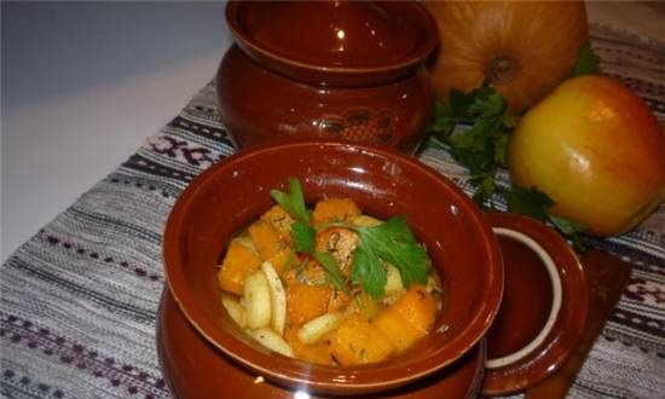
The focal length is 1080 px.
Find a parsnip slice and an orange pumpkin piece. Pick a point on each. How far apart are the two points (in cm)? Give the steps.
Parsnip slice: pixel (276, 299), depth ≈ 39.4 cm
Orange pumpkin piece: pixel (408, 318), depth ≈ 39.2 cm
Offset across the image ≈ 4.9 cm
Depth offset = 39.4 - 39.2 = 0.2 cm
Distance = √(offset across the image² + depth offset²) = √(4.9² + 0.2²) = 4.9 cm
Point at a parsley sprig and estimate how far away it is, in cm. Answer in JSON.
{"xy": [489, 148], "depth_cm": 57.9}
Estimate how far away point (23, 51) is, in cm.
65.5
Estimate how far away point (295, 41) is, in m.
0.529
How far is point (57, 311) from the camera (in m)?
0.476
